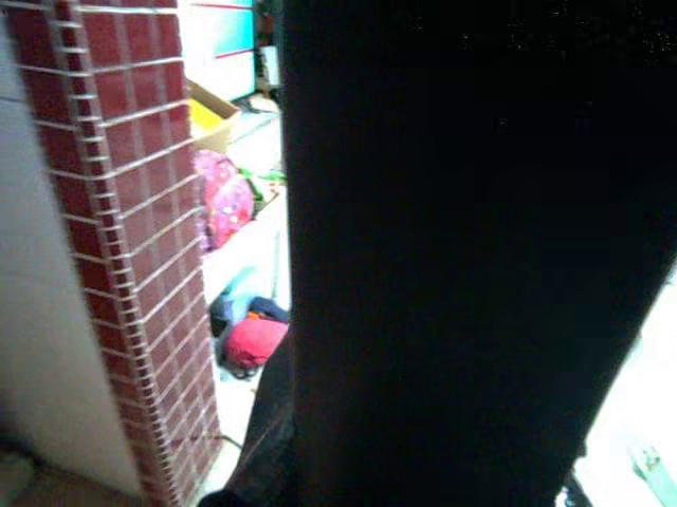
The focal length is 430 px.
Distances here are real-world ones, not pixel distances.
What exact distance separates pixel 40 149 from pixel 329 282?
49.6 cm

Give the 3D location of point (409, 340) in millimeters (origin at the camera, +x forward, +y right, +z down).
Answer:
(66, 11, 14)

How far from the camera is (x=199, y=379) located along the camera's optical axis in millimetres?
740

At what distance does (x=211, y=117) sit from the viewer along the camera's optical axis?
39.76 inches

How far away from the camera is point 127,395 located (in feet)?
2.00

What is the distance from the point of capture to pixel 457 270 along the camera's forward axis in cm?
6.1

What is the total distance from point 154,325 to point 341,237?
1.872 feet

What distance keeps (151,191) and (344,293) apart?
493 millimetres

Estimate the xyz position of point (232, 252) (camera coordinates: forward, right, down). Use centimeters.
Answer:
(85.9, -20.8, 0.9)

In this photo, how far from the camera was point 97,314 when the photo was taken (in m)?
0.54

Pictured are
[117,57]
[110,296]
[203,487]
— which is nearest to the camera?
[117,57]

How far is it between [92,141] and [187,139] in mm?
146

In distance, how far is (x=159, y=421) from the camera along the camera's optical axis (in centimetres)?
63.9

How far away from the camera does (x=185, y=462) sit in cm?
75.7

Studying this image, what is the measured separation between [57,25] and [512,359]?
1.478 feet

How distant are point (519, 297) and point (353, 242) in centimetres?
2.5

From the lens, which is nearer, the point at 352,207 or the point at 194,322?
the point at 352,207

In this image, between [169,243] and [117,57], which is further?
[169,243]

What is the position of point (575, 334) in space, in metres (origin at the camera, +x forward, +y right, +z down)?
(0.062, 0.035, 0.012)

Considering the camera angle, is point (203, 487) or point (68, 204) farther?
point (203, 487)

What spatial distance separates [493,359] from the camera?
0.07 m

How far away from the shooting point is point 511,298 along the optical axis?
61mm

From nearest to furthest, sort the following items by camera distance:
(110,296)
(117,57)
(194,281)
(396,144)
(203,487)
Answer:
1. (396,144)
2. (117,57)
3. (110,296)
4. (194,281)
5. (203,487)
